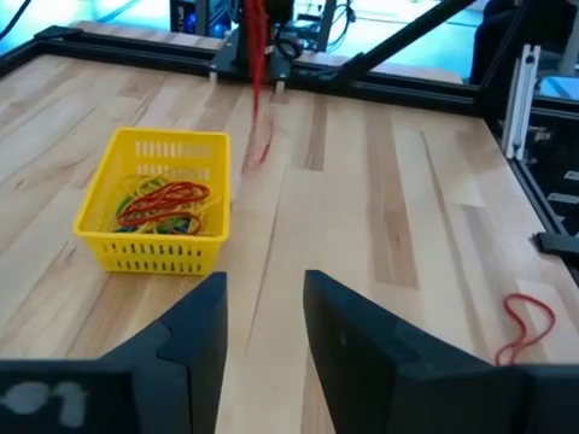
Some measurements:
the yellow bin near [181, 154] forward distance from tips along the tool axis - 302 millimetres
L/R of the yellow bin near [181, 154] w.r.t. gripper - left
